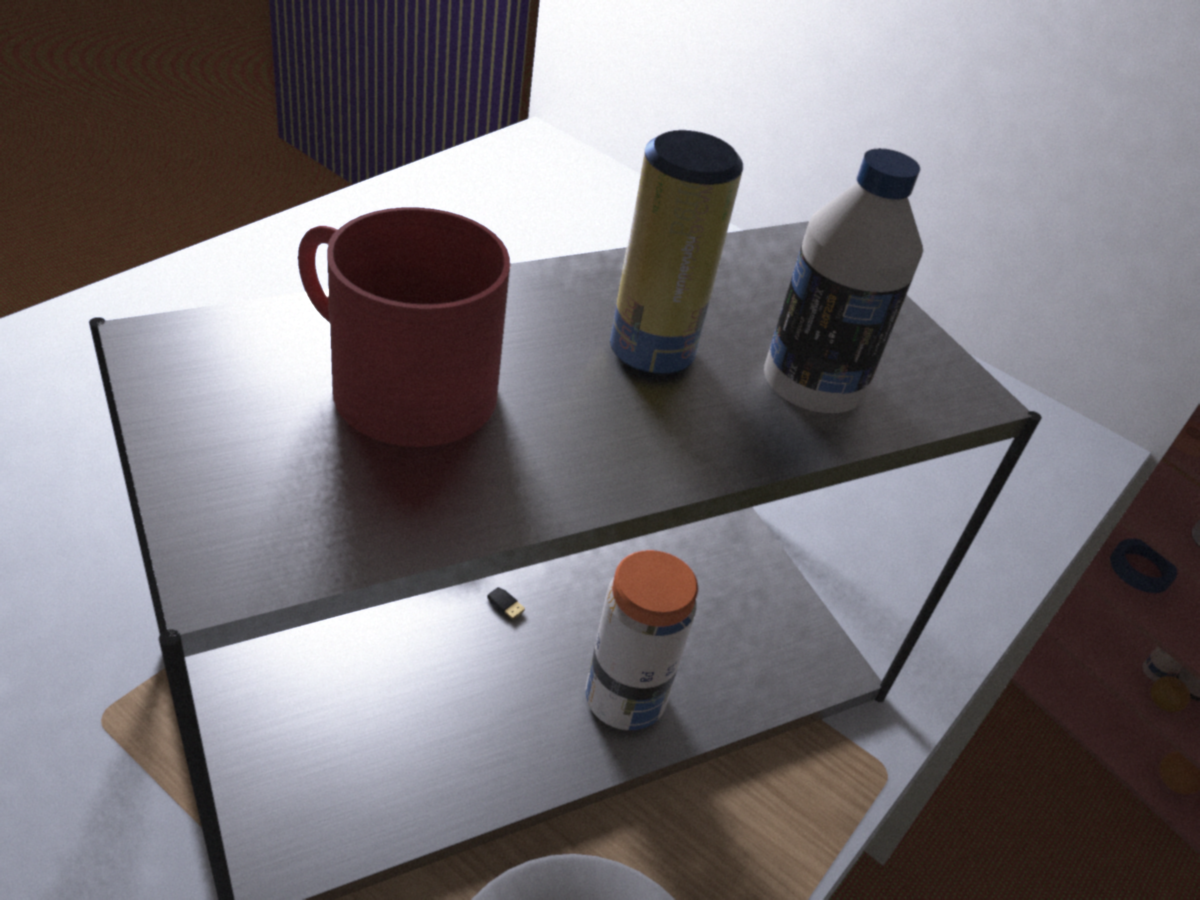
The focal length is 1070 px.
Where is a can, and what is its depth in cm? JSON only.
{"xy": [674, 249], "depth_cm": 57.4}
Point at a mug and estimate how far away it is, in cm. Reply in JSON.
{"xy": [404, 346], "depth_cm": 51.9}
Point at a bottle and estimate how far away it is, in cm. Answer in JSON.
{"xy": [847, 288], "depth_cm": 57.5}
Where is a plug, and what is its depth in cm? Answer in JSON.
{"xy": [505, 603], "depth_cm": 85.3}
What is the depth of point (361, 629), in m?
0.82
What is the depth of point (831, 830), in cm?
77.3
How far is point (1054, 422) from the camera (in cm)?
116.8
